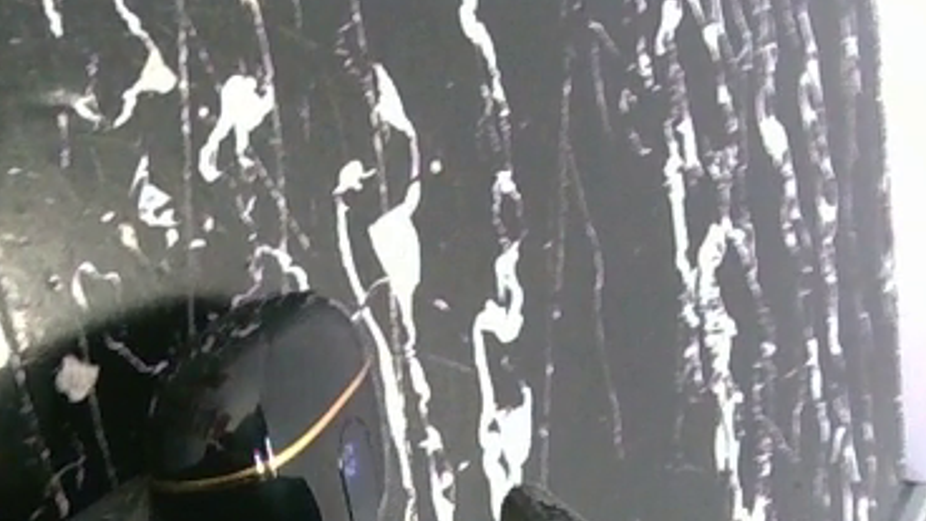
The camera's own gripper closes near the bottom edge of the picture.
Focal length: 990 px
<question>Check whether the black earbud sits less than 5 cm away from the jaw tips.</question>
<answer>yes</answer>
